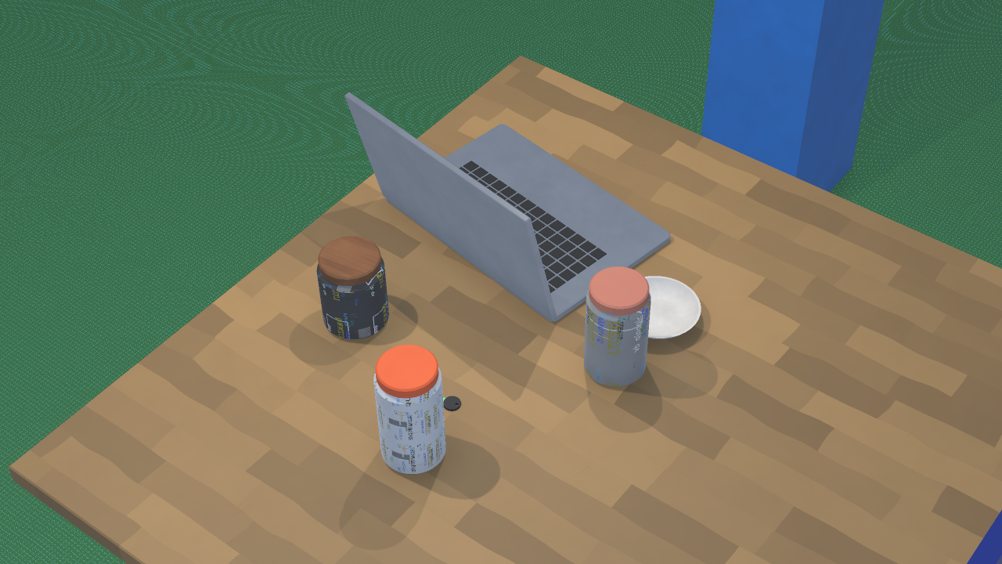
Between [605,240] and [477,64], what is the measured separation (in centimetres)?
179.4

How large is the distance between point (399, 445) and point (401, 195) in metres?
0.433

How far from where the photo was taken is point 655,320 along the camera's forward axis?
191.7cm

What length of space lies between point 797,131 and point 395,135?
1.394 metres

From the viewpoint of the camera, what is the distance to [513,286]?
1.936 m

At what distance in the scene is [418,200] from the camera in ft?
6.515

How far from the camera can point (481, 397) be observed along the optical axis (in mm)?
1835

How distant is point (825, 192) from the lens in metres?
2.092

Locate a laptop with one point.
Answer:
[497, 229]

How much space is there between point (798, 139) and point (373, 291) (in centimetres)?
146.7

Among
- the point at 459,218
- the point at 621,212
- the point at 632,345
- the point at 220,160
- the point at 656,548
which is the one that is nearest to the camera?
the point at 656,548

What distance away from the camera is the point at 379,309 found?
74.17 inches

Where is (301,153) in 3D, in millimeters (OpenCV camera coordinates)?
(-459, -295, 3495)

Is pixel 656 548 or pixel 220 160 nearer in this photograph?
pixel 656 548

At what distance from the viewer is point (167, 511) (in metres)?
1.720

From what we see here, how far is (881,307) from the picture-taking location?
1.934m

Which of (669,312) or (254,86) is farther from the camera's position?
(254,86)

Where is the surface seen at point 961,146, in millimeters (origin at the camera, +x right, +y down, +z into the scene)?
(1058, -312, 3485)
